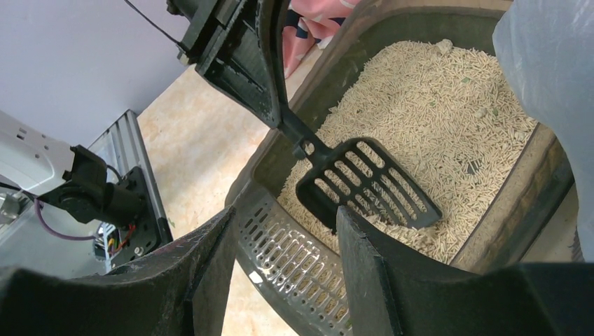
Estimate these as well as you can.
Which has the larger depth value, the spot at pixel x=92, y=65 or the spot at pixel x=328, y=23?
the spot at pixel x=92, y=65
Farther one, the spot at pixel x=361, y=286 or the spot at pixel x=427, y=281?
the spot at pixel x=361, y=286
What depth would a depth sensor at the camera report for the spot at pixel x=72, y=27? I need it in meters.
about 0.575 metres
Distance from camera to the spot at pixel x=317, y=109: does it exceed 0.2 metres? Reply YES or NO.
YES
How far is the spot at pixel x=412, y=72 from me, looking through this camera? I need it in meters.
about 0.363 metres
